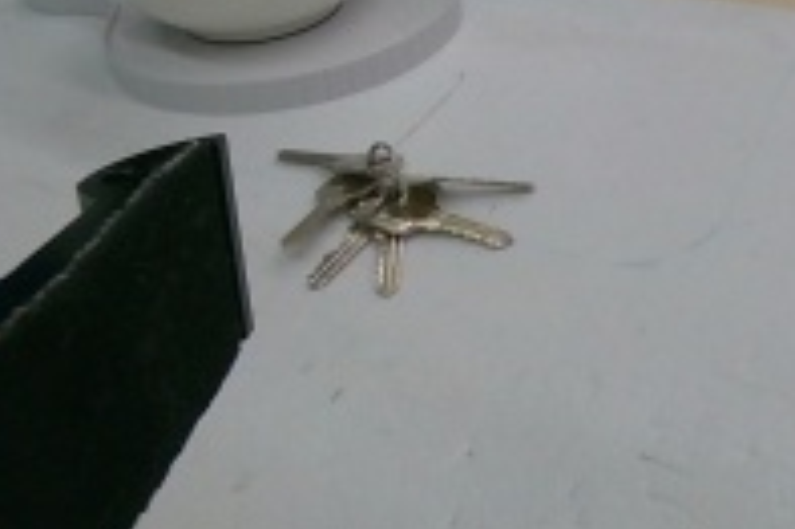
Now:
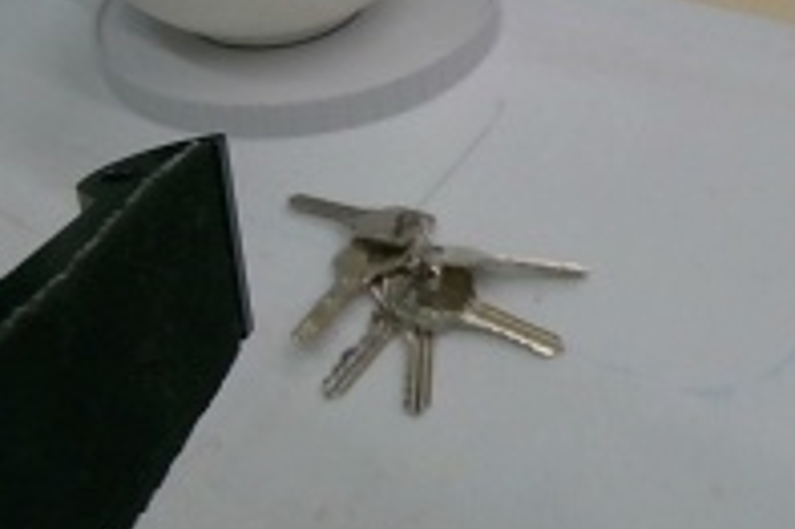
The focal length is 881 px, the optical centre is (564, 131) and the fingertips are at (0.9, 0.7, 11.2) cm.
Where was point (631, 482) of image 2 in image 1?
[569, 329]
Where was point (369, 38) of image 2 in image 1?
[344, 28]
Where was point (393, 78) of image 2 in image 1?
[366, 55]
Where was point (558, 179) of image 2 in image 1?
[511, 123]
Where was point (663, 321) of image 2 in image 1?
[600, 216]
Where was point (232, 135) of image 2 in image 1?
[230, 127]
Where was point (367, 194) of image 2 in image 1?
[345, 144]
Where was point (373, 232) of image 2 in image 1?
[349, 167]
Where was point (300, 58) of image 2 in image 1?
[284, 47]
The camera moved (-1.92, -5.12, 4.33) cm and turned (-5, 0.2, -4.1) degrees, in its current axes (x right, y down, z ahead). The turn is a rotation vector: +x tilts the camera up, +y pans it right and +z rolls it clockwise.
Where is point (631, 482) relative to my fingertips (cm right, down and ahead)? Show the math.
Match in image 1: (569, 329)
Lens distortion: small
Corrected for the turn = (569, 329) rotated by (5, -0.2, 4.1) degrees = (555, 249)
Shift in y = 249 - 482 = -233 px
Pixels from centre = 249 - 131 = 118 px
Depth = (focal length * move down - pixels from centre * move ahead) / shift = (881 * (-5.12) - 118 * 4.33) / (-233) = (-4510.72 - 510.94) / (-233) = -5021.66 / (-233) = 21.6 cm
Right of the camera = (x - centre x) * depth / focal length = (631 - 564) * 21.6 / 881 = 1.6 cm
Down from the camera = (y - centre y) * depth / focal length = (482 - 131) * 21.6 / 881 = 8.6 cm
Offset = (right, down, depth) - fingertips = (1.6, 8.6, 21.6) - (0.9, 0.7, 11.2) = (0.7, 7.9, 10.4) cm
Would closing now pinch that exact spot? no
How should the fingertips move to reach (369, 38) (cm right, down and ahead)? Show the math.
Match in image 1: (344, 28)
Lens distortion: small
Corrected for the turn = (344, 28) rotated by (5, -0.2, 4.1) degrees = (348, -67)
Shift in y = -67 - 38 = -105 px
Pixels from centre = -67 - 131 = -198 px
Depth = (focal length * move down - pixels from centre * move ahead) / shift = (881 * (-5.12) - (-198) * 4.33) / (-105) = (-4510.72 - (-857.34)) / (-105) = -3653.38 / (-105) = 34.8 cm
Right of the camera = (x - centre x) * depth / focal length = (369 - 564) * 34.8 / 881 = -7.7 cm
Down from the camera = (y - centre y) * depth / focal length = (38 - 131) * 34.8 / 881 = -3.7 cm
Offset = (right, down, depth) - fingertips = (-7.7, -3.7, 34.8) - (0.9, 0.7, 11.2) = (-8.6, -4.4, 23.6) cm
Would closing now pinch that exact spot? no
